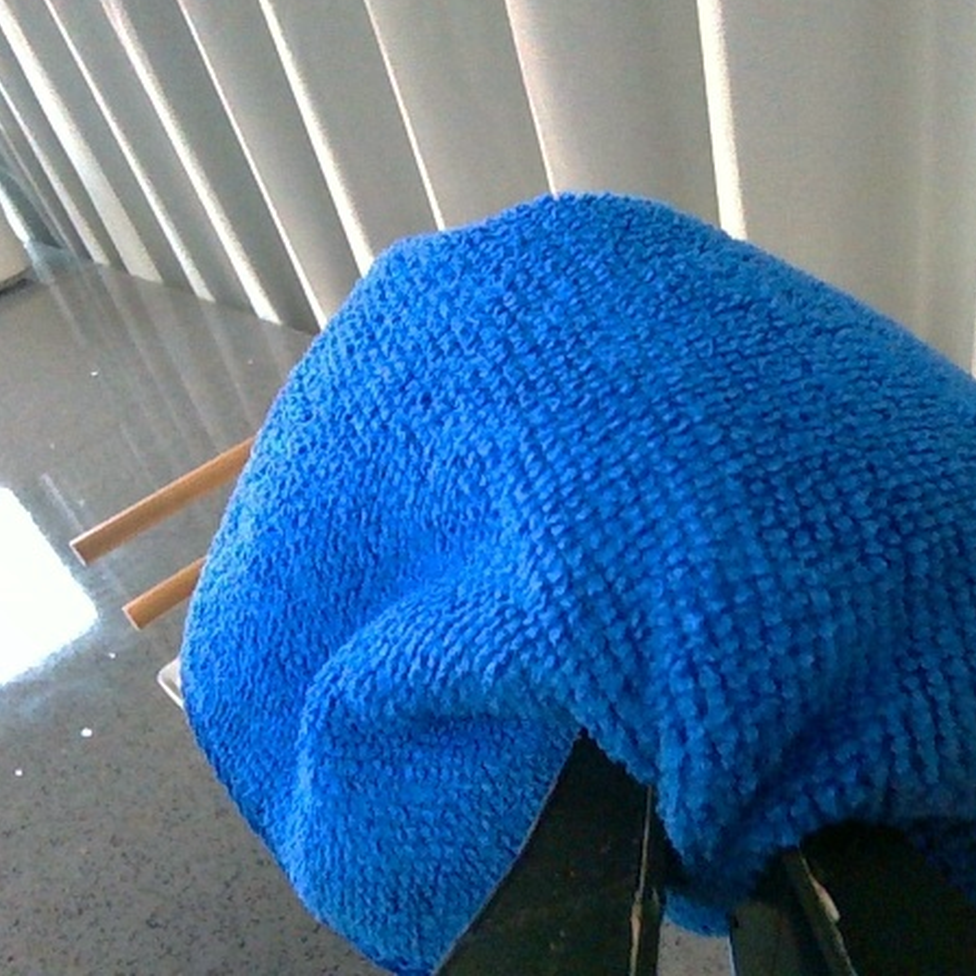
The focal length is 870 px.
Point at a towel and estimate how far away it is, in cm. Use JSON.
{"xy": [602, 476], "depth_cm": 7.6}
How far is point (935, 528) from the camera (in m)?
0.071
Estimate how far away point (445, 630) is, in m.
0.081
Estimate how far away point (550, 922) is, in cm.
5.9
